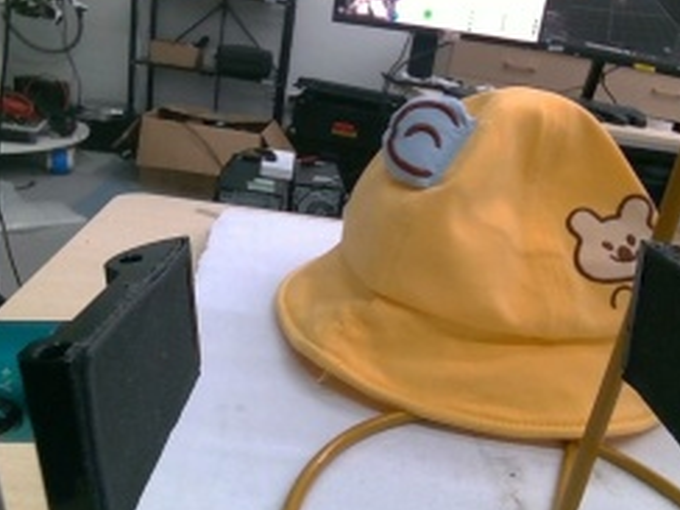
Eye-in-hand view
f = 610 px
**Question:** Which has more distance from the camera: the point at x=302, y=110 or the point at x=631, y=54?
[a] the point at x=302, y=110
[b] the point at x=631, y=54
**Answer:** [a]

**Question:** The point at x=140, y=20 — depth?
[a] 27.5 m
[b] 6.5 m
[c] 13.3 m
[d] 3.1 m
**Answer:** [d]

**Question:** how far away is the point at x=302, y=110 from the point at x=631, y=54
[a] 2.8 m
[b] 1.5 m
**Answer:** [b]

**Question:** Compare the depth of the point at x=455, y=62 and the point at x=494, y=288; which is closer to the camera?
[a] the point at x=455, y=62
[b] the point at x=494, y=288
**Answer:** [b]

